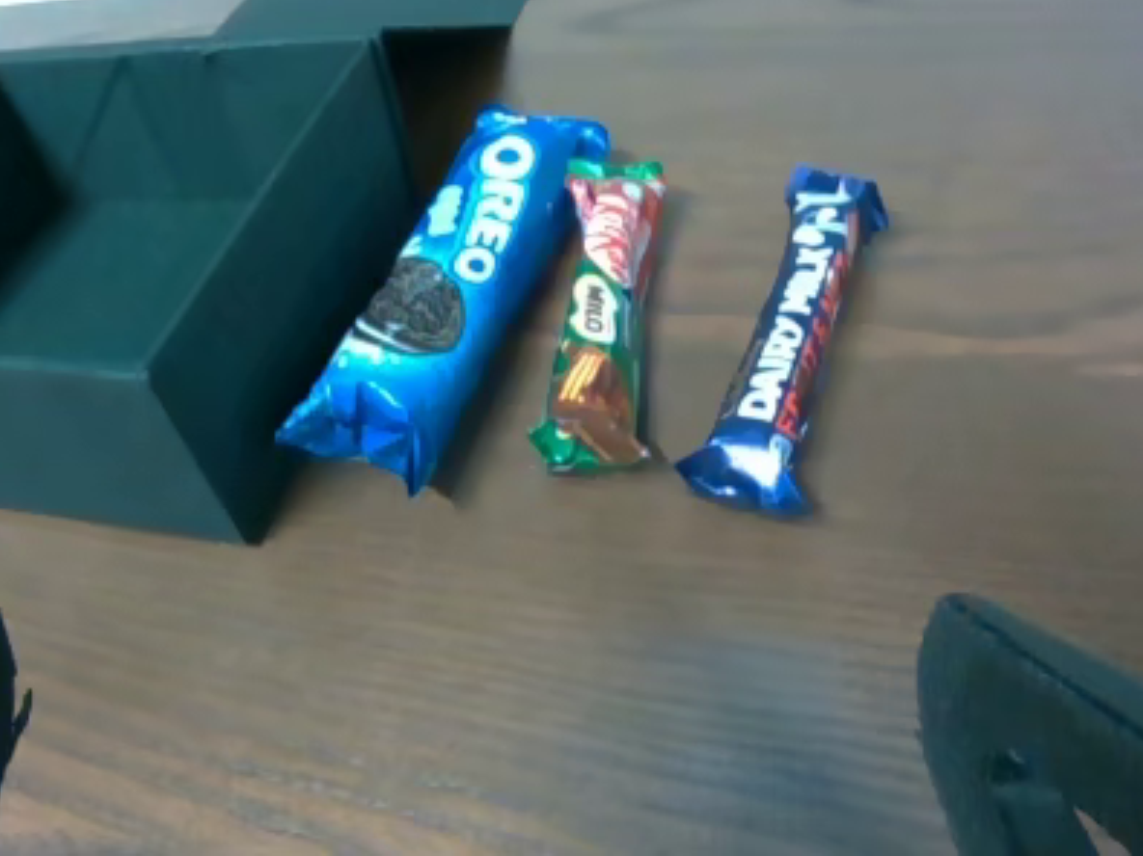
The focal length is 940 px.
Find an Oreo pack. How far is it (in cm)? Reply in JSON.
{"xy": [380, 409], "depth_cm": 27.3}
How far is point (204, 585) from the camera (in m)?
0.29
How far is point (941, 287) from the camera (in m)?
0.32
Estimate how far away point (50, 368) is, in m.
0.25
